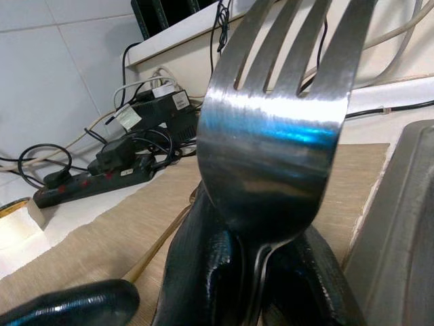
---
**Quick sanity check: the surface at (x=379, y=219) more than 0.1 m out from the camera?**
Yes

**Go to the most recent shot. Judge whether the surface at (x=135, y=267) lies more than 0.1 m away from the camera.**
Yes

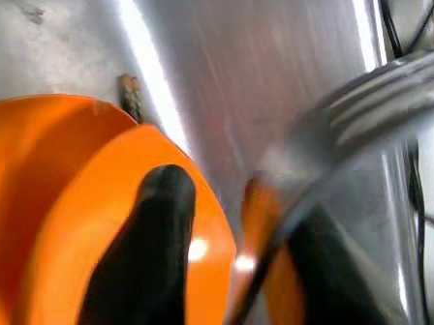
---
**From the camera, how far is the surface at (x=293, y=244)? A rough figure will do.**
I'd say 0.07 m.

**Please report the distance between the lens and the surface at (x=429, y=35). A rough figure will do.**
0.33 m from the camera.

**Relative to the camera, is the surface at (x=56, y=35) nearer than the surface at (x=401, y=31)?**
Yes

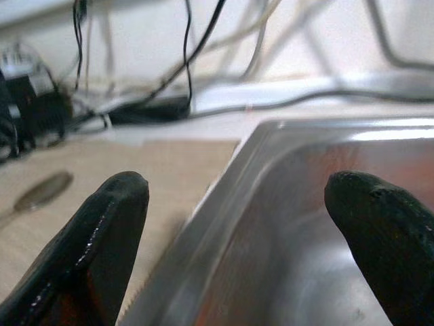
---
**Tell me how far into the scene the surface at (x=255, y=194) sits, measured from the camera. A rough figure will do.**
0.24 m.

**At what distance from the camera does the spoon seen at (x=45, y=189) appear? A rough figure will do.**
Around 0.29 m.

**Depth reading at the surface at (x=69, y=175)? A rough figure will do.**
Around 0.31 m.

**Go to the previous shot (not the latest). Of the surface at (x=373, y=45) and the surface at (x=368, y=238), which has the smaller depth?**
The surface at (x=373, y=45) is closer.

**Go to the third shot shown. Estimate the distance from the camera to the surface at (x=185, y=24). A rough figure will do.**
It's about 0.40 m away.

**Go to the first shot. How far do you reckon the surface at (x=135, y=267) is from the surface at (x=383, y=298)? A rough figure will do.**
Straight line: 0.20 m.

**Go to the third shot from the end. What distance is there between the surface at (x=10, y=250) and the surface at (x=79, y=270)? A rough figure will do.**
Somewhere around 0.20 m.

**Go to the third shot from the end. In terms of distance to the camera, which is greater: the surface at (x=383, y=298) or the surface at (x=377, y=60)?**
The surface at (x=377, y=60), by depth.

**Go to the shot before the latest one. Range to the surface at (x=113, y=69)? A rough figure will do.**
The camera is 0.26 m from the surface at (x=113, y=69).

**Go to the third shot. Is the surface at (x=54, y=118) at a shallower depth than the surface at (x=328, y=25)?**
No

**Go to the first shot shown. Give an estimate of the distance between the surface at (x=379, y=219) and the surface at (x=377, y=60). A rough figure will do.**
It comes to 0.29 m.

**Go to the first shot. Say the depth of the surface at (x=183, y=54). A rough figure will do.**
The camera is 0.62 m from the surface at (x=183, y=54).

